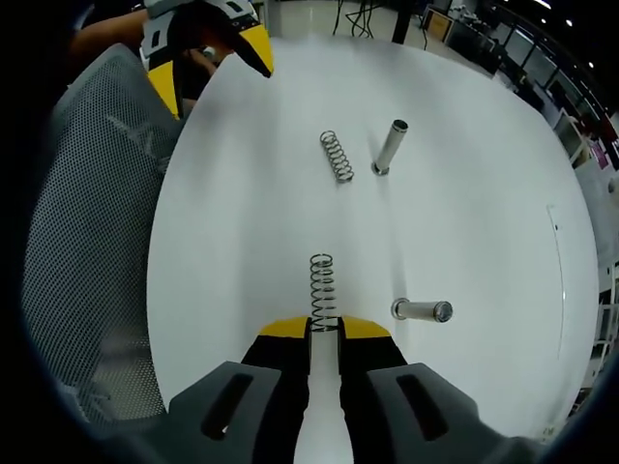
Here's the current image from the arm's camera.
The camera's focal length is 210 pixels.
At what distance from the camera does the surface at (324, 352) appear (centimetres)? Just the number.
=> 12.8
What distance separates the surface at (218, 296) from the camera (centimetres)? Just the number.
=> 13.9
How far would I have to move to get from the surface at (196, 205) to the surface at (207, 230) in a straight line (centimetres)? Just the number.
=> 3.0
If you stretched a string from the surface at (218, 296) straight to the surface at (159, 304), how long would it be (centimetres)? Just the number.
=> 6.6
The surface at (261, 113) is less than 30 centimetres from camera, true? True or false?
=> True
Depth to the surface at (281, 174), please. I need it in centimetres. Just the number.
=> 17.5
